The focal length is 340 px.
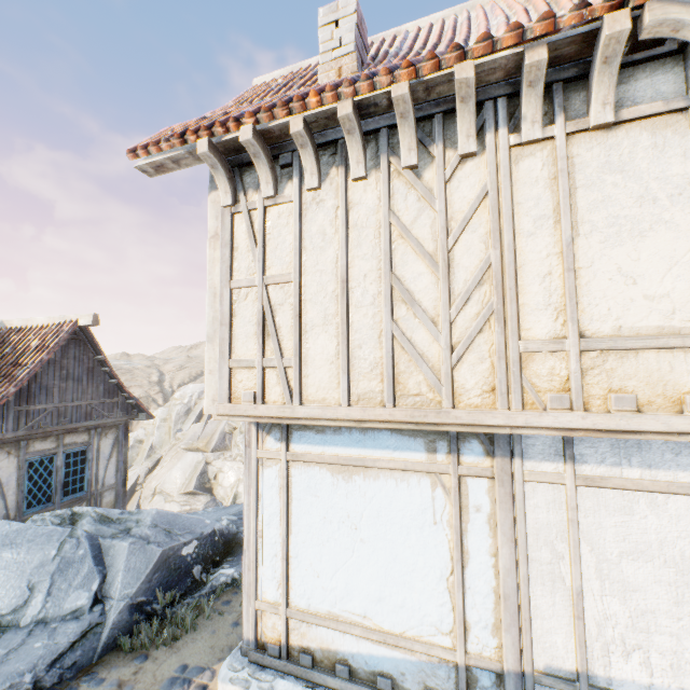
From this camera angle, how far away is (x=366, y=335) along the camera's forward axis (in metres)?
3.37

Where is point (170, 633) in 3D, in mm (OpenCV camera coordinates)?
(-2884, 4777, 5715)

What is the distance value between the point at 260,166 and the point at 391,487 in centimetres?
376

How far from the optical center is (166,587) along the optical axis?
6637 mm

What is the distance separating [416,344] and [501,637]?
2.92 m

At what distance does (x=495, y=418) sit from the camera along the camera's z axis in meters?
2.88

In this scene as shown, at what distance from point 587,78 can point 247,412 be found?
14.2 ft

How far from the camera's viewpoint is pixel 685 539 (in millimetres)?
2889

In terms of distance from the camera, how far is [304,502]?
411cm

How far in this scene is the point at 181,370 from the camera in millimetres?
60312

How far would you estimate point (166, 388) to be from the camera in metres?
52.2

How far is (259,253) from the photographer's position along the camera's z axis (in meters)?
3.83

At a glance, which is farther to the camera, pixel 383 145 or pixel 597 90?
pixel 383 145

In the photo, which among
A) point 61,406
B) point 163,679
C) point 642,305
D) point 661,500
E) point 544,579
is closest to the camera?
point 642,305

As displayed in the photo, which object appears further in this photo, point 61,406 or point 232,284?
point 61,406

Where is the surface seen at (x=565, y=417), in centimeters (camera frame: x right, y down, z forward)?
(173, 57, 270)

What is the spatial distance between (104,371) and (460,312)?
10858 mm

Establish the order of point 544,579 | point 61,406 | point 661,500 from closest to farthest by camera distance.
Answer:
point 661,500 → point 544,579 → point 61,406

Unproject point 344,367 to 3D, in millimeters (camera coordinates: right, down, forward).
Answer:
(-5, 217, 3387)

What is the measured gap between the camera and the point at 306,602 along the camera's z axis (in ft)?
13.2

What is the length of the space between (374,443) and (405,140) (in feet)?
10.1

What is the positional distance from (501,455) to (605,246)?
2.04m

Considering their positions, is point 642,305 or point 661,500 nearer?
point 642,305
